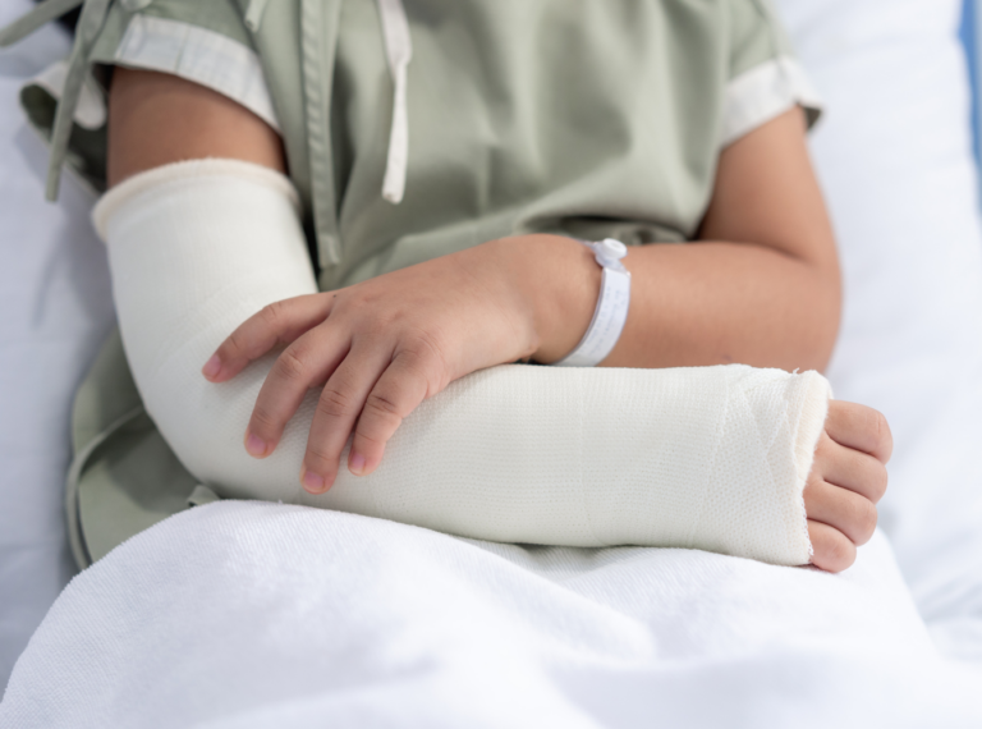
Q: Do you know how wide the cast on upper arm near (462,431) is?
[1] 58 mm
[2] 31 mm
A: 1
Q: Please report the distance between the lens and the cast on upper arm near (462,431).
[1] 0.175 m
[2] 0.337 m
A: 2
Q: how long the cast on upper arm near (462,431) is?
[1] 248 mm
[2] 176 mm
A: 1
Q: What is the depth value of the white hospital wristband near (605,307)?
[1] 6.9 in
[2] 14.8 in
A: 2
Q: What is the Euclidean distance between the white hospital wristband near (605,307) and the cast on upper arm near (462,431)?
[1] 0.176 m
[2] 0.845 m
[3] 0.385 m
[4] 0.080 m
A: 4
